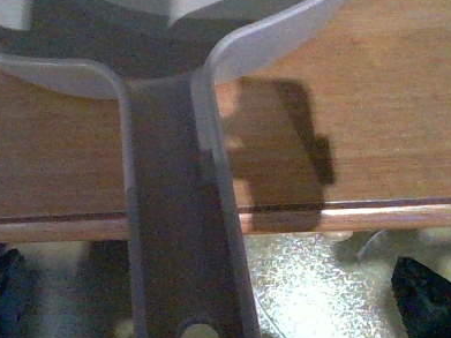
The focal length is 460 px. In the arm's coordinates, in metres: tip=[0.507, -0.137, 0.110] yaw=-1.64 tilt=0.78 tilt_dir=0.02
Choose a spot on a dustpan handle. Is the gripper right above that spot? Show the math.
Dustpan handle: at (171, 238)
Spot straight below the gripper: (206, 274)
Offset right in the image ≈ -0.010 m
Offset up in the image ≈ 0.010 m
Image right, in the arm's axes = (cos(yaw), sin(yaw)) = (cos(-1.64), sin(-1.64)) = (-0.069, -0.998)
Image up, in the arm's axes = (-sin(yaw), cos(yaw)) = (0.998, -0.069)
Move = offset right × image right + offset up × image up = -0.010 × (-0.069, -0.998) + 0.010 × (0.998, -0.069) = (0.011, 0.009) m
Target = tip + move = (0.507, -0.137) + (0.011, 0.009) = (0.518, -0.128) m
Distance to move = √(0.011² + 0.009²) = 0.014 m
Lined up (within 0.02 m)? 0.014 < 0.02, so yes
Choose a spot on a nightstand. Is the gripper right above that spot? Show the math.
Nightstand: at (399, 121)
Spot straight below the gripper: (206, 274)
Offset right in the image ≈ 0.084 m
Offset up in the image ≈ 0.068 m
Image right, in the arm's axes = (cos(yaw), sin(yaw)) = (cos(-1.64), sin(-1.64)) = (-0.069, -0.998)
Image up, in the arm's axes = (-sin(yaw), cos(yaw)) = (0.998, -0.069)
Move = offset right × image right + offset up × image up = 0.084 × (-0.069, -0.998) + 0.068 × (0.998, -0.069) = (0.062, -0.089) m
Target = tip + move = (0.507, -0.137) + (0.062, -0.089) = (0.569, -0.226) m
Distance to move = √(0.062² + (-0.089)²) = 0.108 m
Lined up (within 0.02 m)? 0.108 ≥ 0.02, so no
